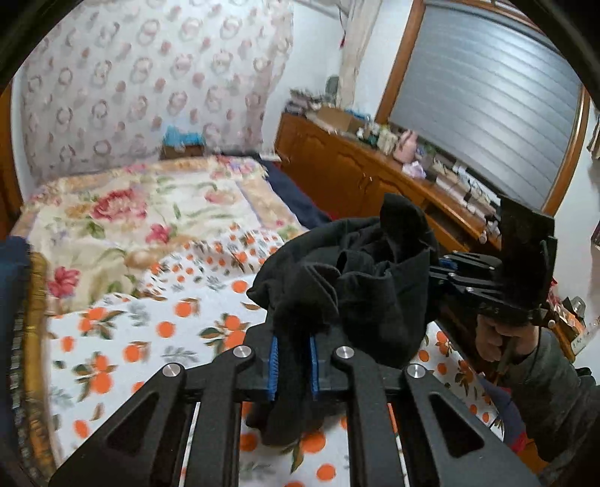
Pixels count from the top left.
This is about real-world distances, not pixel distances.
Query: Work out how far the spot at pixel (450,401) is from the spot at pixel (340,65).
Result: approx 242.5cm
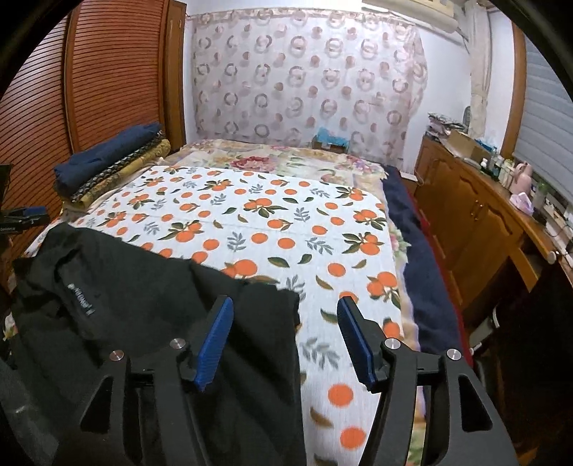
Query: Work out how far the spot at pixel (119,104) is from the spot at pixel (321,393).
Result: approx 136.6cm
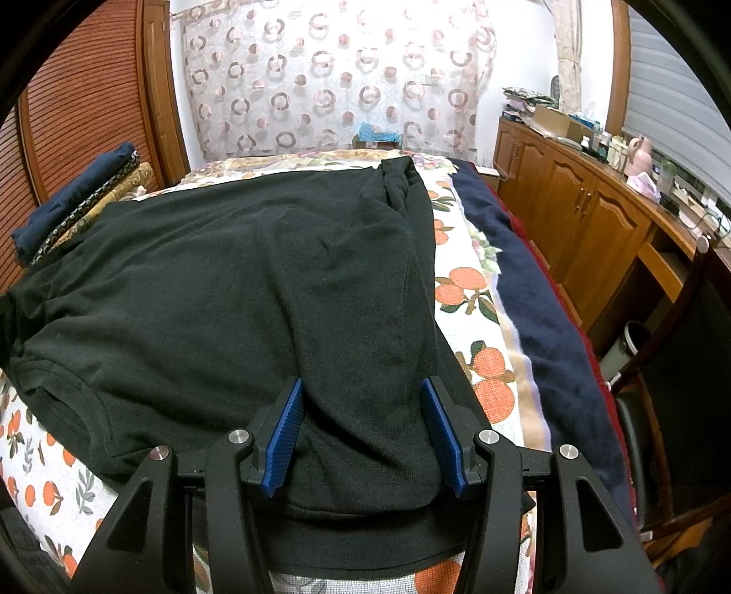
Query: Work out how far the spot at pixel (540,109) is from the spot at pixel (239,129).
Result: approx 211.3cm
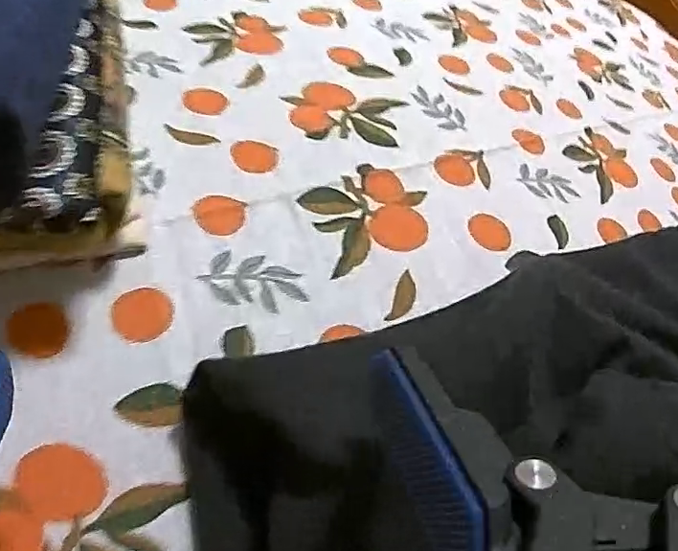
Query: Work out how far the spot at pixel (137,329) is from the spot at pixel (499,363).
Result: approx 11.5cm
